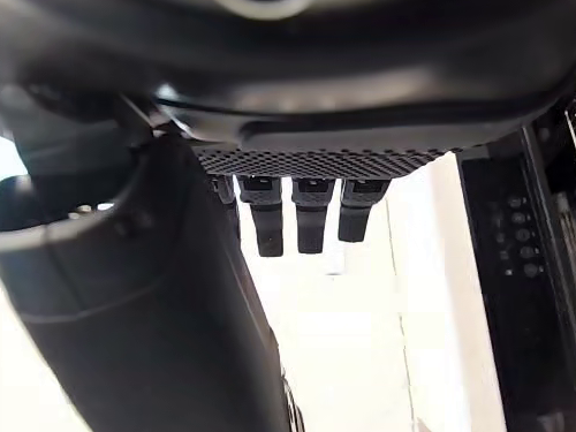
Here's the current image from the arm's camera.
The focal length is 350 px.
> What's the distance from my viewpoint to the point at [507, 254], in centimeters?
roughly 45.2 cm
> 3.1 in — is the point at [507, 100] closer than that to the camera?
yes
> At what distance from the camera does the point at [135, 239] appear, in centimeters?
roughly 5.0 cm
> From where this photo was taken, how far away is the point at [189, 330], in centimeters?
roughly 5.6 cm
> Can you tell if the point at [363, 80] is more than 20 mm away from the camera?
yes
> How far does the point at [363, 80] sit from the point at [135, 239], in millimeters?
roughly 40 mm
